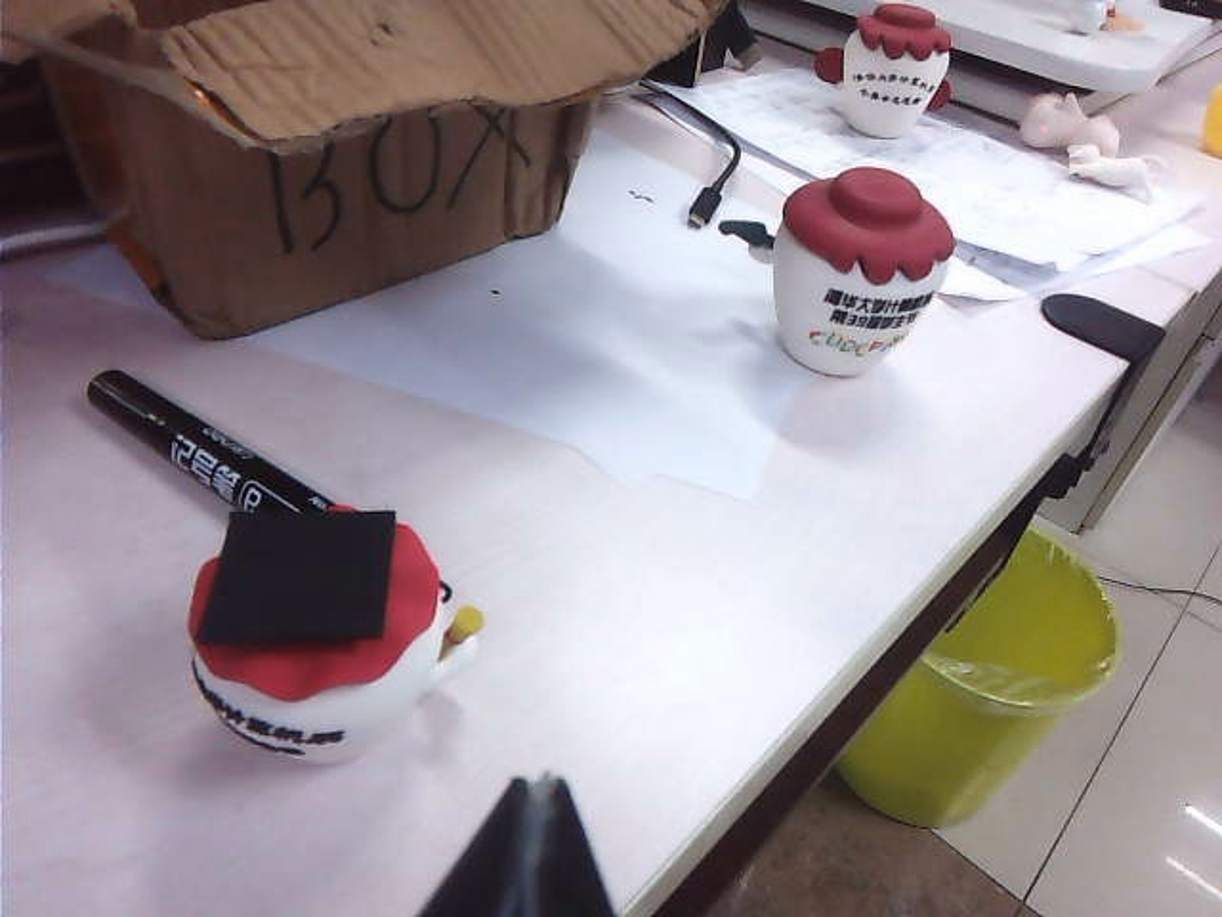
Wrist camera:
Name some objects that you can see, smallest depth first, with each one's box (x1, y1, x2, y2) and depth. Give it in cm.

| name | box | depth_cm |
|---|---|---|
| red and white figurine | [189, 523, 483, 764] | 17.3 |
| black marker pen | [86, 371, 334, 512] | 25.5 |
| cardboard box | [17, 0, 718, 338] | 29.5 |
| red and white figurine | [773, 166, 955, 376] | 30.5 |
| white paper sheet | [53, 132, 815, 499] | 36.3 |
| black USB cable | [642, 80, 741, 229] | 45.2 |
| white paper sheet | [674, 69, 1201, 269] | 51.7 |
| red and white figurine | [815, 4, 951, 138] | 53.4 |
| small pink figurine | [1067, 143, 1167, 203] | 54.5 |
| small pink figurine | [1020, 94, 1121, 157] | 56.6 |
| yellow-green trash can | [838, 529, 1119, 827] | 79.3 |

